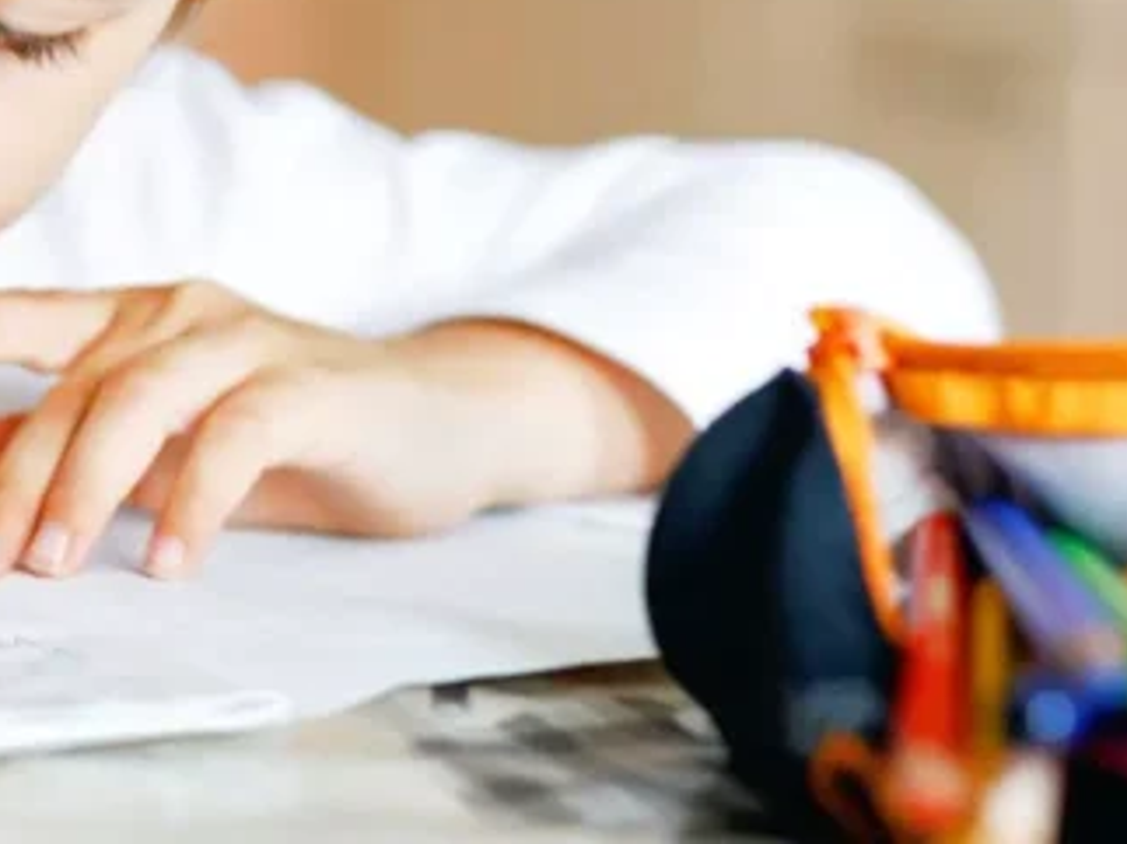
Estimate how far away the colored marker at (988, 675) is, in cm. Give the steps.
Edges: (992, 581), (991, 773)
Physical span parallel to the image plane ≈ 2.8 cm
Span in the image = sqrt((992 - 991)^2 + (773 - 581)^2) = 192 px
Focal length ≈ 5550 px
Distance = focal length * physical span / span in the image = 5550 * 2.8 / 192 = 80.9 cm
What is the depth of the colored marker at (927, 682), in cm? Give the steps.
Edges: (927, 516), (925, 843)
Physical span parallel to the image plane ≈ 4.8 cm
Span in the image = sqrt((927 - 925)^2 + (843 - 516)^2) = 327 px
Distance = focal length * physical span / span in the image = 5550 * 4.8 / 327 = 81.5 cm
